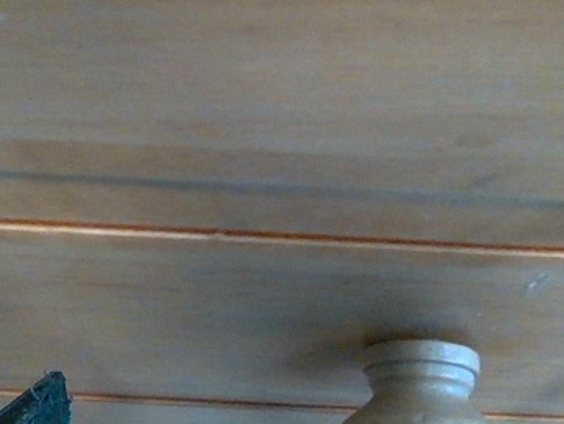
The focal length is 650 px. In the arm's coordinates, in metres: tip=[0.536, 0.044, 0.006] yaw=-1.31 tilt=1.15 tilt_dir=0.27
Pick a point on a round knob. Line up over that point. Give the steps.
Round knob: at (419, 413)
Going straight down, the gripper lands at: (323, 389)
Gap right in the picture ~ 0.013 m
Gap up in the picture ~ -0.006 m
Picture right, in the arm's axes = (cos(yaw), sin(yaw)) = (cos(-1.31), sin(-1.31)) = (0.258, -0.966)
Picture up, in the arm's axes = (-sin(yaw), cos(yaw)) = (0.966, 0.258)
Move = gap right * picture right + gap up * picture up = 0.013 * (0.258, -0.966) + (-0.006) * (0.966, 0.258) = (-0.002, -0.014) m
Target = tip + move = (0.536, 0.044) + (-0.002, -0.014) = (0.534, 0.030) m
Length of the move = sqrt((-0.002)**2 + (-0.014)**2) = 0.014 m
Lined up already (within 0.02 m)? 0.014 < 0.02, so yes
